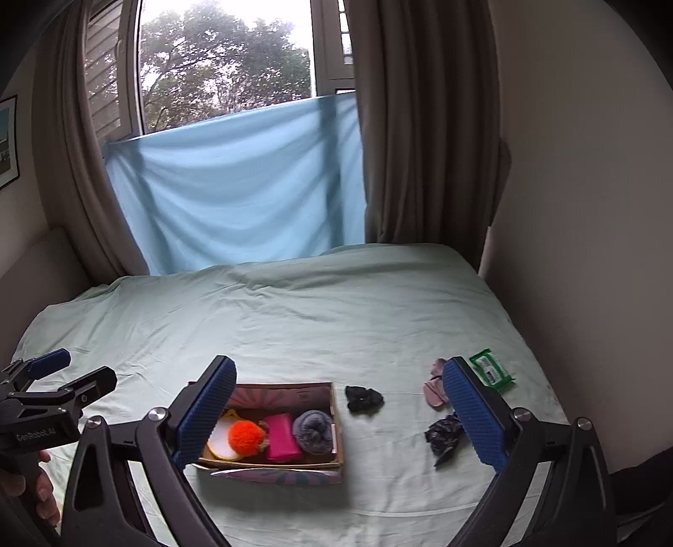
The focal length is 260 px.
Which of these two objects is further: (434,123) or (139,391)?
(434,123)

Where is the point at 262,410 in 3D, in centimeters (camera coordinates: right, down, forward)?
(-16.1, 26.9, 50.4)

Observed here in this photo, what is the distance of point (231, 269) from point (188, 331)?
1.018 feet

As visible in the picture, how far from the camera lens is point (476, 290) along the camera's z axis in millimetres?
755

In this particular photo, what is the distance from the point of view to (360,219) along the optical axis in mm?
1164

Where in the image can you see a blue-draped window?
[236, 185]

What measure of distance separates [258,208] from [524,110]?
114.4 cm

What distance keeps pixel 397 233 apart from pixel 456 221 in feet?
0.962

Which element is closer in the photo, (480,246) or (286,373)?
(286,373)

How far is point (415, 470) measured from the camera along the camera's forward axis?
384 millimetres

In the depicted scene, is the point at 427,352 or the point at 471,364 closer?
the point at 471,364

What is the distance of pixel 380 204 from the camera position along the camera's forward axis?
0.893m

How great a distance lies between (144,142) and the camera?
796 mm

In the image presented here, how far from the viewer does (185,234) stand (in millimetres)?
1105

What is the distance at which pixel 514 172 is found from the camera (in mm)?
707

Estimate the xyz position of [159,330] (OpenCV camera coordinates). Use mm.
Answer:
(-597, 147, 717)

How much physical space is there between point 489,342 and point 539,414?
9.94 inches

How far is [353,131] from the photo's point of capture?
923 mm
